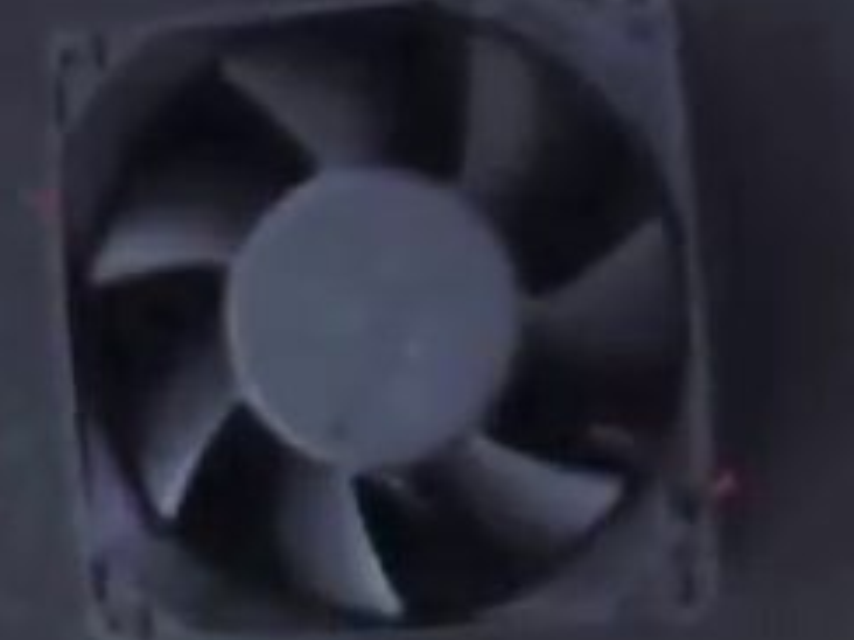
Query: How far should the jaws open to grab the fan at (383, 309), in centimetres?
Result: 8.7 centimetres.
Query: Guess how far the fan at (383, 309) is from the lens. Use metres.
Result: 0.266 metres.
